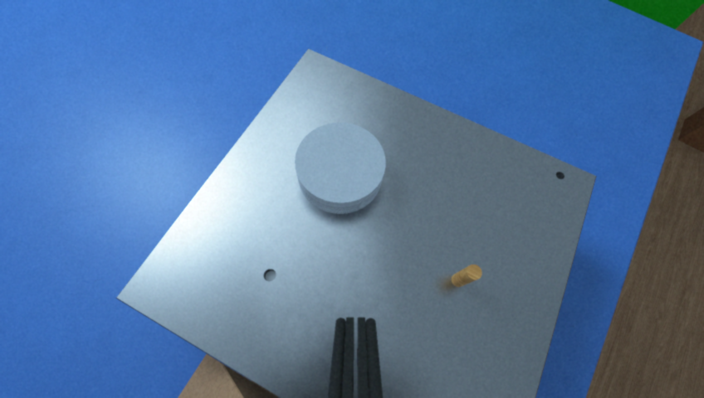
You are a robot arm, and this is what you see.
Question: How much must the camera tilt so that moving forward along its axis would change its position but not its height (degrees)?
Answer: roughly 68°

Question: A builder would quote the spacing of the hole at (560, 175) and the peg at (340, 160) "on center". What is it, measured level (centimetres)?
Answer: roughly 12.3 cm

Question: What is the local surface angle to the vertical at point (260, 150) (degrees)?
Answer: roughly 90°

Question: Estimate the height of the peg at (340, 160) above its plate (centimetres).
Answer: roughly 1.6 cm

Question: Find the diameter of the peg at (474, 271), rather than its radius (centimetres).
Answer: roughly 0.7 cm

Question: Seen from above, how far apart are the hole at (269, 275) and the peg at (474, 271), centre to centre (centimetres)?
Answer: roughly 9.1 cm

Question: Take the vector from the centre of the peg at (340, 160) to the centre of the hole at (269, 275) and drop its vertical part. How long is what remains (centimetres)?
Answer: roughly 6.4 cm

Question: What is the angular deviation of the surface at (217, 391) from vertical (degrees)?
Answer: roughly 34°

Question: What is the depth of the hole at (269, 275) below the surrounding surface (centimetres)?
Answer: roughly 0.5 cm

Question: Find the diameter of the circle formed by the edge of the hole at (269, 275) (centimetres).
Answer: roughly 0.6 cm

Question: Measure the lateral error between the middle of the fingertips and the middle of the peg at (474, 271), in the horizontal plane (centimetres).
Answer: roughly 5.9 cm

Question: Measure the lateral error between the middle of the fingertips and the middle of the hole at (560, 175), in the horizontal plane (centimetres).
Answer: roughly 14.5 cm

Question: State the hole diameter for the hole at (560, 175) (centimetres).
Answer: roughly 0.5 cm

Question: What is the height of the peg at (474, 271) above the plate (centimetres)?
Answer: roughly 2.2 cm

